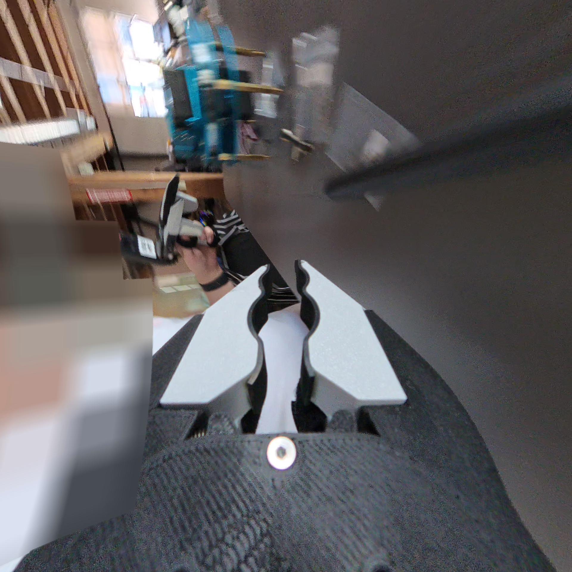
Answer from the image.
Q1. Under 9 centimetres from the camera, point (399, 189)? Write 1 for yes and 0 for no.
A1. 0

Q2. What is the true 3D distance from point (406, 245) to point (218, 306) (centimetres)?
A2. That's roughly 10.5 centimetres.

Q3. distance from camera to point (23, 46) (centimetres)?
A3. The camera is 427.9 centimetres from point (23, 46).

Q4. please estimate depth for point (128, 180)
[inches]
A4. The camera is 116.7 inches from point (128, 180).

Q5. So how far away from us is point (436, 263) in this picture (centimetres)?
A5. It's about 11.8 centimetres away.

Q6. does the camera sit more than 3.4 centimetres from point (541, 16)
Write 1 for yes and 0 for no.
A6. 1

